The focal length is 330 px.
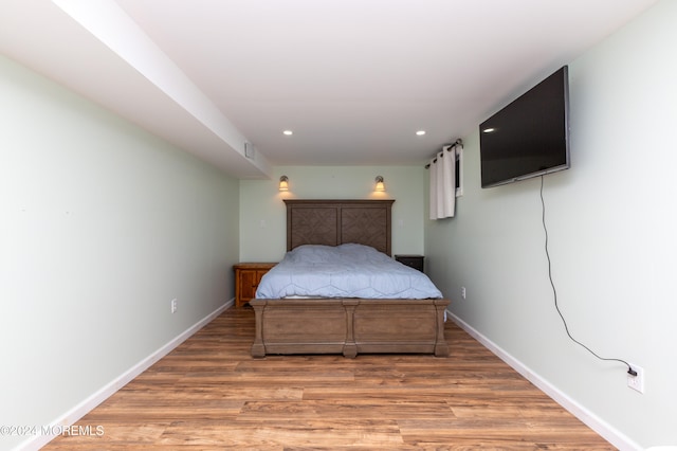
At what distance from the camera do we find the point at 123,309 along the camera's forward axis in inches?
90.3

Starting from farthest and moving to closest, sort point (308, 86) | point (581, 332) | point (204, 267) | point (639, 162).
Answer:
1. point (204, 267)
2. point (308, 86)
3. point (581, 332)
4. point (639, 162)

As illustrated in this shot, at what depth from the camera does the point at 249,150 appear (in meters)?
3.58

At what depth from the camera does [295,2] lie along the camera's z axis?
145 centimetres

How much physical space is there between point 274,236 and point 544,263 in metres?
3.66

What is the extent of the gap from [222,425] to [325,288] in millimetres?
1295

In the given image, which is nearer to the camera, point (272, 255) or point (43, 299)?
point (43, 299)

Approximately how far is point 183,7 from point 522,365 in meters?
3.02

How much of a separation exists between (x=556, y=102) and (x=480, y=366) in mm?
1940

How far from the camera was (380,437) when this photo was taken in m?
1.71

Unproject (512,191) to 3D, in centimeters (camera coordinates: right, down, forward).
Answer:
(136, -27, 259)

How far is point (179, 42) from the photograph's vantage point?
1763 mm

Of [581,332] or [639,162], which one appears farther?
[581,332]

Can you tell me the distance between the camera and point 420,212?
504cm

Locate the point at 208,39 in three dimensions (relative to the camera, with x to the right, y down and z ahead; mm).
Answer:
(-675, -966, 1729)

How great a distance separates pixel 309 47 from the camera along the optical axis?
179 centimetres

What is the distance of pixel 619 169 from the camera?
5.40 feet

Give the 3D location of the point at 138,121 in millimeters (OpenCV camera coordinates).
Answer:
(-1435, -746, 2377)

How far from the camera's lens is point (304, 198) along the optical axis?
16.4ft

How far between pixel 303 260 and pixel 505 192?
2270 mm

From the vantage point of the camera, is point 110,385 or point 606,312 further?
point 110,385

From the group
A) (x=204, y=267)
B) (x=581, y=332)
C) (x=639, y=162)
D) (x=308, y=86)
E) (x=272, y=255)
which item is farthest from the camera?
(x=272, y=255)

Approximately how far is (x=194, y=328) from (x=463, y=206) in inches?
122
